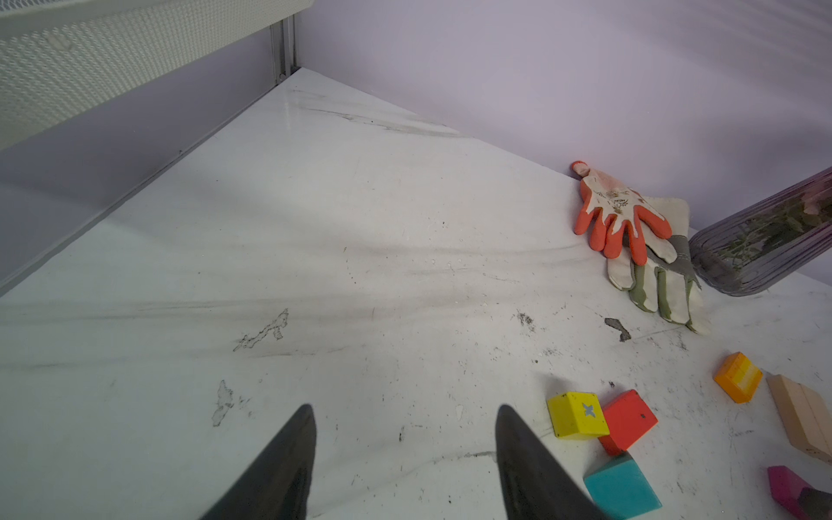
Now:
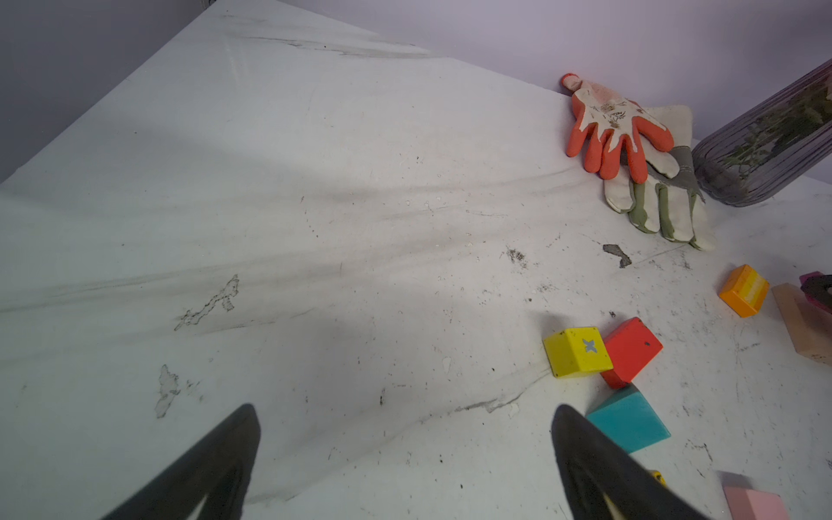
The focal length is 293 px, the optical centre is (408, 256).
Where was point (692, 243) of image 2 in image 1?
[688, 326]
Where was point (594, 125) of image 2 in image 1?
[599, 209]
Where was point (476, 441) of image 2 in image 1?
[482, 488]
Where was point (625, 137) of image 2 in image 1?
[627, 222]
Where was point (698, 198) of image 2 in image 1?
[695, 284]
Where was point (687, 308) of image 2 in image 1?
[682, 387]
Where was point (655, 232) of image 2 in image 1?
[654, 311]
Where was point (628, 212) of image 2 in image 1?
[629, 290]
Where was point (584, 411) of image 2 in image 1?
[582, 473]
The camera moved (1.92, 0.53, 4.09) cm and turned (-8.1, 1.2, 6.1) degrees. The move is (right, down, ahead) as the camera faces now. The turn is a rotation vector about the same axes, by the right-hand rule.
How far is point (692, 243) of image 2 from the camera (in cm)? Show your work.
Match in image 1: (688, 326)
Lens distortion: small
Without the rotation = (688, 326) rotated by (8.1, -1.2, -6.1) degrees = (676, 254)
Shift in x = 676 - 692 = -16 px
Pixels from centre = 676 - 408 = 268 px
Depth = (focal length × move right - pixels from centre × move ahead) / shift = (293 × 1.92 - 268 × 4.09) / (-16) = (562.56 - 1096.12) / (-16) = -533.56 / (-16) = 33.3 cm
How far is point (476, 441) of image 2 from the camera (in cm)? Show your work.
Match in image 1: (482, 488)
Lens distortion: small, but non-square pixels can throw off triangulation
Depth by eye ≈ 19.6 cm
